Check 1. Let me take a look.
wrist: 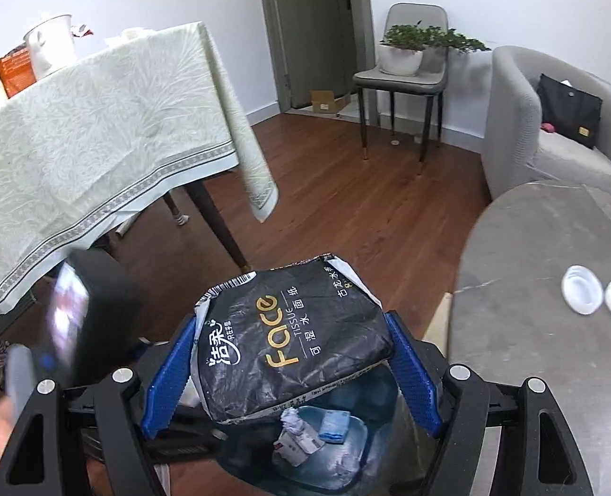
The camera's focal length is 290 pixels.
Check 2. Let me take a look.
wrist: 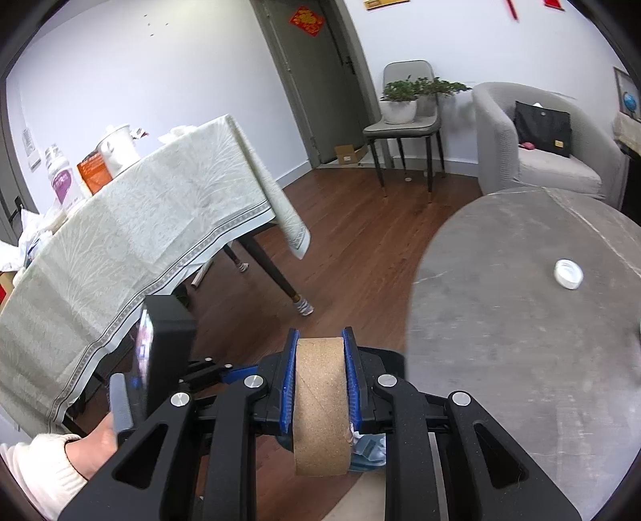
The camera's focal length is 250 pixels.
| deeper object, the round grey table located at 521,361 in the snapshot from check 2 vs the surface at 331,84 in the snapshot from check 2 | the surface at 331,84 in the snapshot from check 2 |
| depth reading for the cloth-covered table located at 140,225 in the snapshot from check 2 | 39.7 cm |
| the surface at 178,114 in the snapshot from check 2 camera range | 126.2 cm |
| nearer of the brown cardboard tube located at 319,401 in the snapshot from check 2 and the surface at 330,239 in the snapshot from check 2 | the brown cardboard tube located at 319,401 in the snapshot from check 2 |
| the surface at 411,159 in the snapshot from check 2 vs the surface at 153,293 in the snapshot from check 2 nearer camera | the surface at 153,293 in the snapshot from check 2 |
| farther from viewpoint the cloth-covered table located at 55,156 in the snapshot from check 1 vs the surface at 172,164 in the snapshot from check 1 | the surface at 172,164 in the snapshot from check 1 |
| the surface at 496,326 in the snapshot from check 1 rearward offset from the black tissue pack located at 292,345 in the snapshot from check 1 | 4.5 cm |
